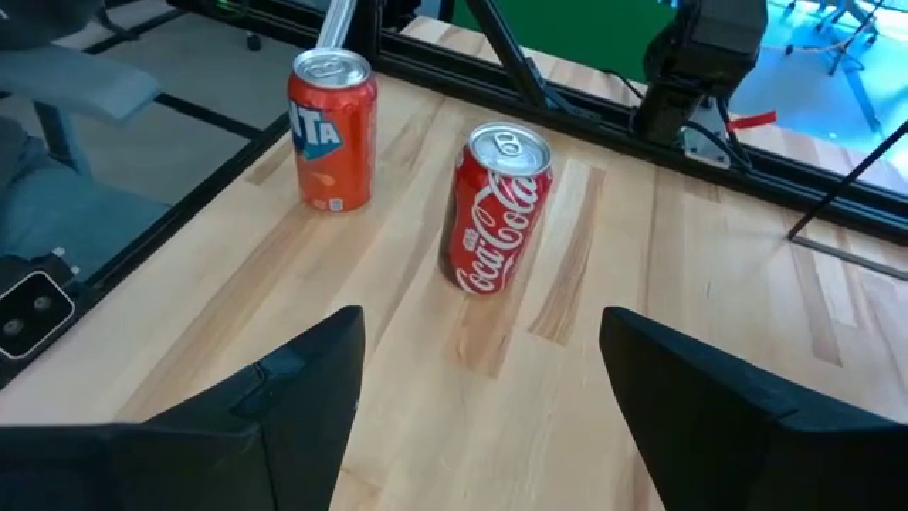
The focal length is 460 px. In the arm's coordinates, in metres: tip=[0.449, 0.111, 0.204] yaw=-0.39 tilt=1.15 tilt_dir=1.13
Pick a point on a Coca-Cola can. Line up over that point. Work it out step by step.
Coca-Cola can: at (500, 207)
Spot straight below the gripper: below the image
Offset right in the image ≈ 0.031 m
Offset up in the image ≈ 0.162 m
Image right, in the arm's axes = (cos(yaw), sin(yaw)) = (cos(-0.39), sin(-0.39)) = (0.925, -0.380)
Image up, in the arm's axes = (-sin(yaw), cos(yaw)) = (0.380, 0.925)
Move = offset right * image right + offset up * image up = 0.031 * (0.925, -0.380) + 0.162 * (0.380, 0.925) = (0.090, 0.138) m
Goal = tip + move = (0.449, 0.111) + (0.090, 0.138) = (0.539, 0.249) m
Distance to move = sqrt(0.090^2 + 0.138^2) = 0.165 m
Lined up to begin with (within 0.02 m)? 0.165 >= 0.02, so no
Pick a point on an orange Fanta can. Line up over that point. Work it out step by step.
Orange Fanta can: at (329, 129)
Spot straight below the gripper: below the image
Offset right in the image ≈ -0.089 m
Offset up in the image ≈ 0.232 m
Image right, in the arm's axes = (cos(yaw), sin(yaw)) = (cos(-0.39), sin(-0.39)) = (0.925, -0.380)
Image up, in the arm's axes = (-sin(yaw), cos(yaw)) = (0.380, 0.925)
Move = offset right * image right + offset up * image up = -0.089 * (0.925, -0.380) + 0.232 * (0.380, 0.925) = (0.006, 0.248) m
Goal = tip + move = (0.449, 0.111) + (0.006, 0.248) = (0.455, 0.359) m
Distance to move = sqrt(0.006^2 + 0.248^2) = 0.248 m
Lined up to begin with (within 0.02 m)? 0.248 >= 0.02, so no
